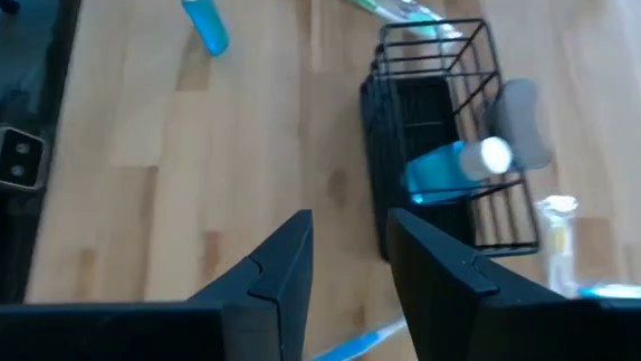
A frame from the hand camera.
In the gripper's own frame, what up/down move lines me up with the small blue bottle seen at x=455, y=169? Down by 0.036 metres
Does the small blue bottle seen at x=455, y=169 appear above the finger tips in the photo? Yes
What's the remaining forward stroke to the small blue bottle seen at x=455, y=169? 0.129 metres
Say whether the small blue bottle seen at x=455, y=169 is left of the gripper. No
